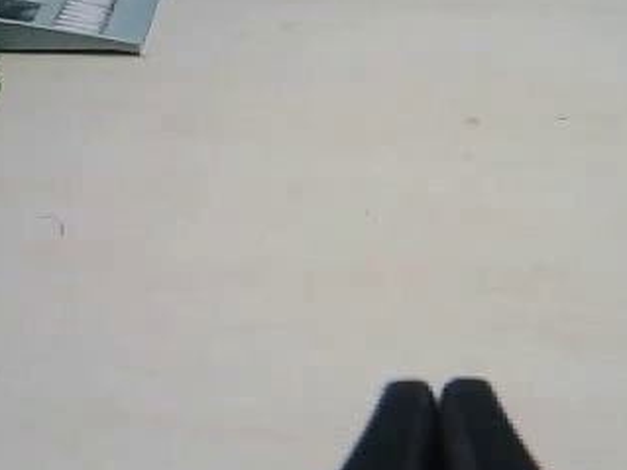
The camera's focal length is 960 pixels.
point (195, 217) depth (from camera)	44.0cm.
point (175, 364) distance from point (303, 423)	5.7cm.
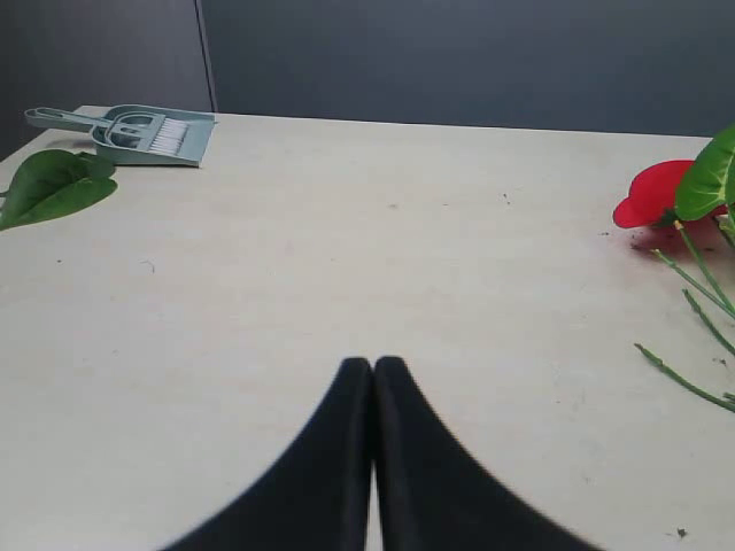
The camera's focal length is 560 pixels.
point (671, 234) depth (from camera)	46.9cm.
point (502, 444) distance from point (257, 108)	71.3cm.
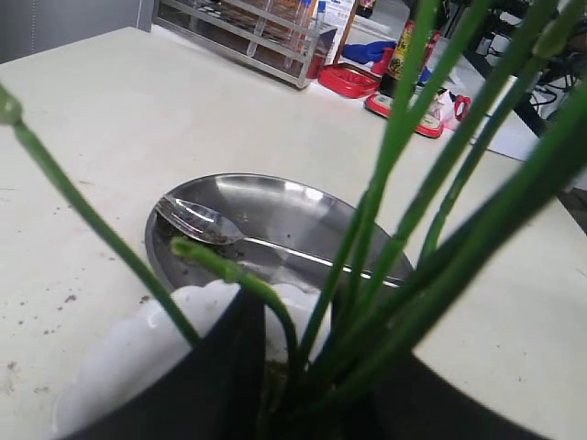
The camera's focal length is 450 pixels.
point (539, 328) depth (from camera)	37.8cm.
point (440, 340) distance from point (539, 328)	10.9cm.
